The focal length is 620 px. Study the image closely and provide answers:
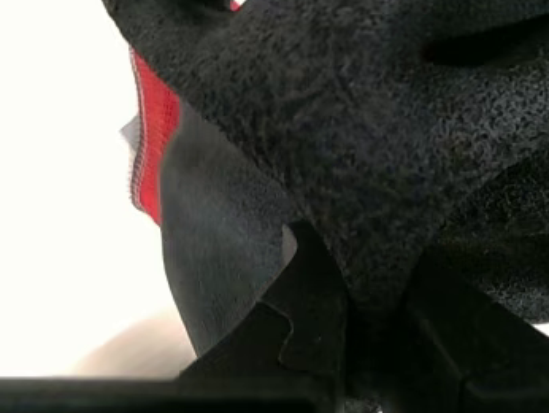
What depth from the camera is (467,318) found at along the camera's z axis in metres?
0.070

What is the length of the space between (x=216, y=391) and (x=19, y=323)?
1.169 ft

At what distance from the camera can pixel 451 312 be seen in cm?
7.1

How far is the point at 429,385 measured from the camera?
2.67 inches

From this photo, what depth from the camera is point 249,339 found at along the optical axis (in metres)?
0.065

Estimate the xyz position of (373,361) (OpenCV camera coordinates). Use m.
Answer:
(0.014, 0.022, 0.090)

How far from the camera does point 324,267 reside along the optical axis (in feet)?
0.277

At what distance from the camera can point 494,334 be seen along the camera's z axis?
0.217 feet

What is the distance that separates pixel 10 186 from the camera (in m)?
0.350

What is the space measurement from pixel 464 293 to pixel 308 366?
2.6cm

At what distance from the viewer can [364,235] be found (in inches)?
3.32

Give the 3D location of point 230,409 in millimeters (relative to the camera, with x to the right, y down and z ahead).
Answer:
(-2, 11, 34)

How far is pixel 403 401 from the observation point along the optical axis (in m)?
0.078

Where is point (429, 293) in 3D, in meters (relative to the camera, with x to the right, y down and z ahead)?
(0.019, 0.010, 0.076)
